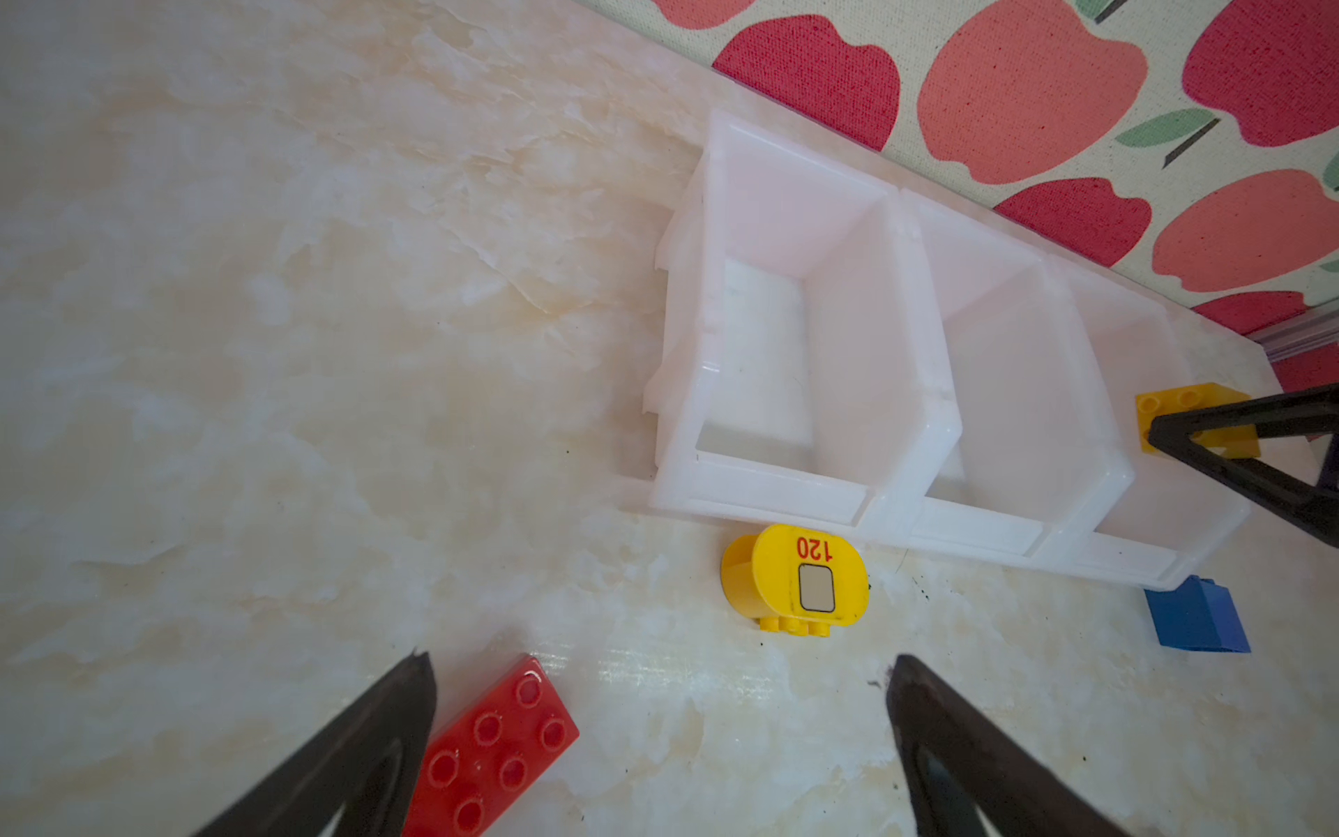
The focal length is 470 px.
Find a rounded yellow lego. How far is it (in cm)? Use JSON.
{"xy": [792, 573], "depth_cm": 21.2}
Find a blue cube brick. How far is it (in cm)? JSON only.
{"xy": [1197, 620], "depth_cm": 31.4}
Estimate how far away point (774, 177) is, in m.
0.257
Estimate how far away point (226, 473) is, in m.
0.180
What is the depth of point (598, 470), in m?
0.231
